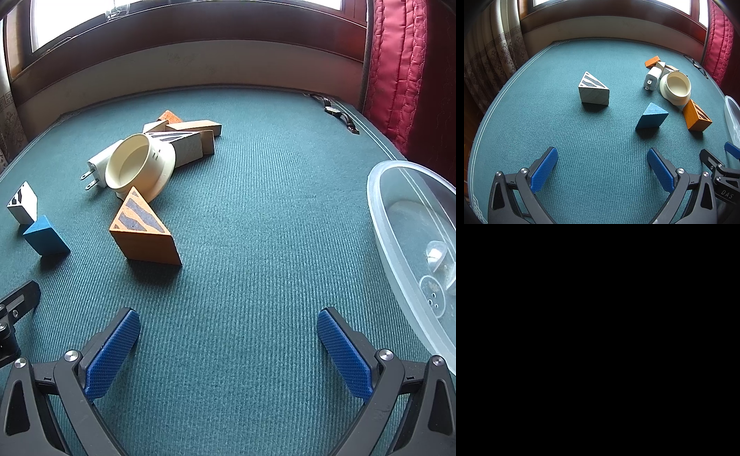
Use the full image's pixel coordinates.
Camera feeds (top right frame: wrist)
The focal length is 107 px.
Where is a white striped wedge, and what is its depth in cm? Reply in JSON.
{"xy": [593, 91], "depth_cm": 13.2}
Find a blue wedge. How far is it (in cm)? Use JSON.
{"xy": [652, 117], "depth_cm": 10.7}
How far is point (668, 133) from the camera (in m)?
0.121
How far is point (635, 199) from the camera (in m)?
0.078
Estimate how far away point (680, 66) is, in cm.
25.1
